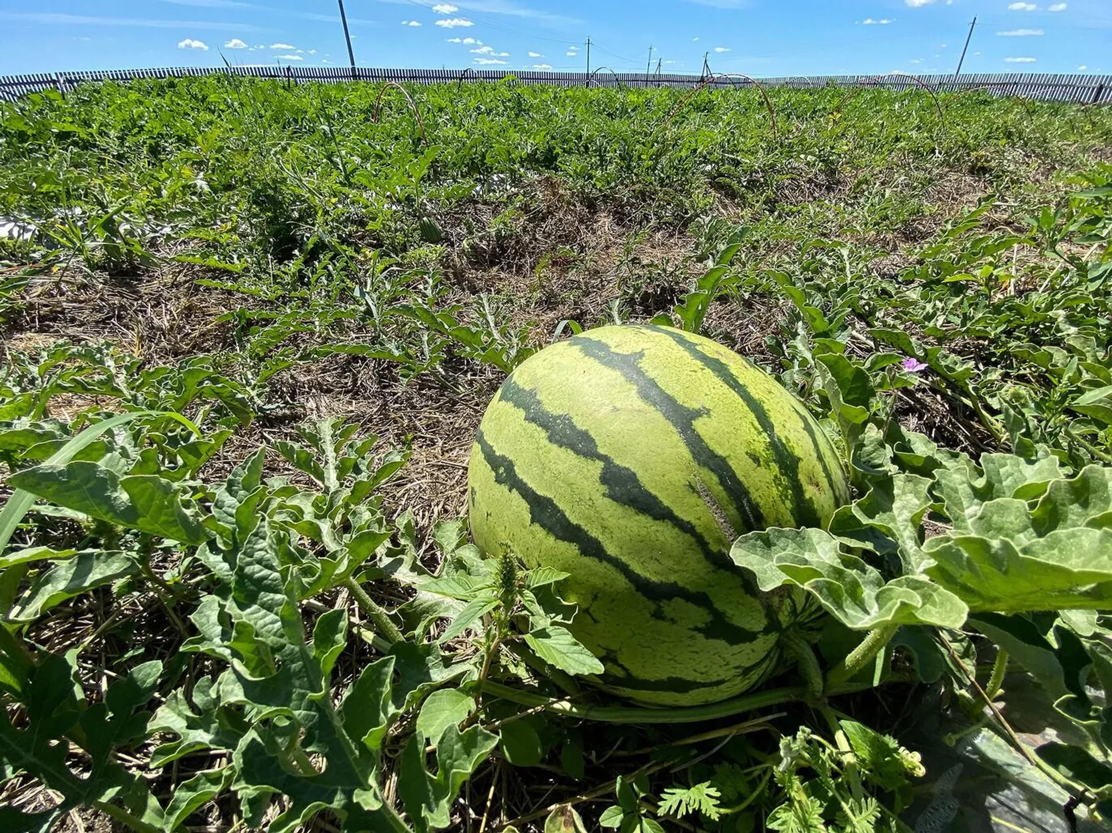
Please identify which of the stem @ (650, 712) and the green leaf @ (843, 581) is nearest the camera. The green leaf.
What is the depth value of the watermelon? (in millimeters) Approx. 443 millimeters.
How wide is the stem @ (650, 712), for grasping purposes? (in millimeters) Approx. 9 millimeters.
Looking at the watermelon, how wide is it? (in millimeters) Approx. 250 millimeters.
